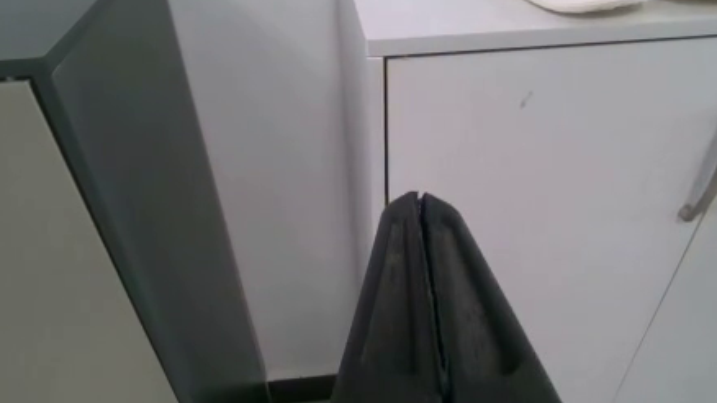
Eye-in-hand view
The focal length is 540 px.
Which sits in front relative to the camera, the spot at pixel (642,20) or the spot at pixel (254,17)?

spot at pixel (642,20)

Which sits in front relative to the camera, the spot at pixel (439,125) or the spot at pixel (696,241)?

spot at pixel (439,125)

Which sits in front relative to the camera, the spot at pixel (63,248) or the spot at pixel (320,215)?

spot at pixel (63,248)

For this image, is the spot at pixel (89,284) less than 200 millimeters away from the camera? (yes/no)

No

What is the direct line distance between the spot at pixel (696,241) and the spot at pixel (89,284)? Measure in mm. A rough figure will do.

430

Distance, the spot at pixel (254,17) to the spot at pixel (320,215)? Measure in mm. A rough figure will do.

254

